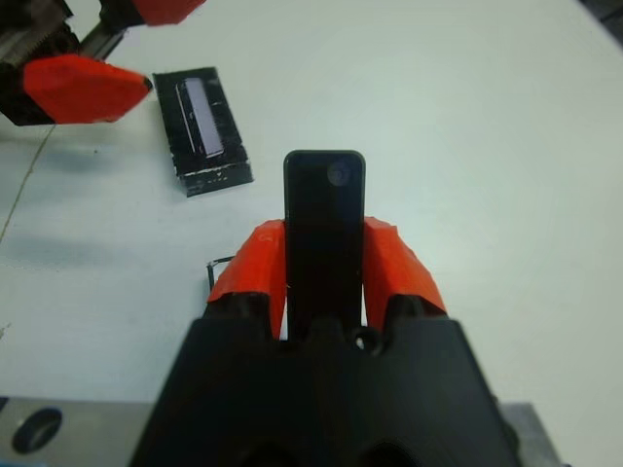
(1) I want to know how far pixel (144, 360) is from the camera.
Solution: 18.3 centimeters
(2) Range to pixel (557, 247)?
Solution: 24.7 centimeters
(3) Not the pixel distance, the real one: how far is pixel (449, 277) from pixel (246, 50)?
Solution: 30.7 centimeters
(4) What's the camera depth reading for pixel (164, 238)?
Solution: 21.6 centimeters
